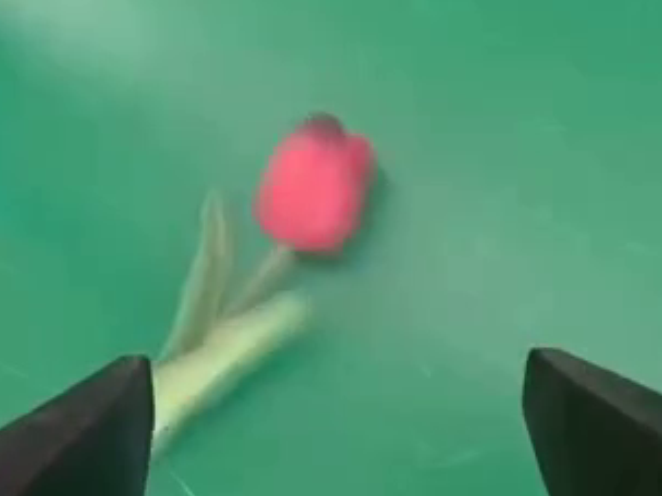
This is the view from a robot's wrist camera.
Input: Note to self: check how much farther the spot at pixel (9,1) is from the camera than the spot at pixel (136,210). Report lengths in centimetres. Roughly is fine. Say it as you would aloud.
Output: five centimetres
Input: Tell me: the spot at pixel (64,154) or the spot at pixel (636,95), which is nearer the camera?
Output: the spot at pixel (636,95)
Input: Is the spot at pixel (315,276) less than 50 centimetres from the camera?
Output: yes
